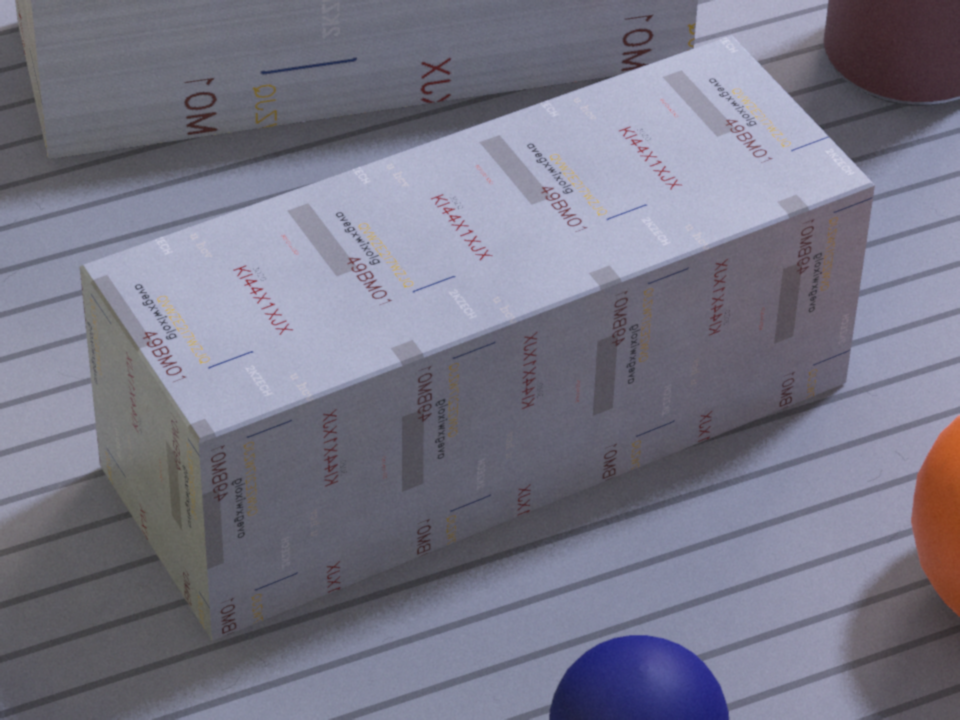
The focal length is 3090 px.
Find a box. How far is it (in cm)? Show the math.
Position in the image: (471, 329)
Edges: (103, 470), (854, 164)
Size in the image = sqrt((854 - 103)**2 + (470 - 164)**2) = 811 px
Real size ~ 21.0 cm
Depth = focal length * real size / size in the image = 3090 * 21.0 / 811 = 80.0 cm
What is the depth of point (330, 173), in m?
0.897
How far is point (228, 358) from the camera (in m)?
0.739
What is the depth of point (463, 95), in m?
0.920
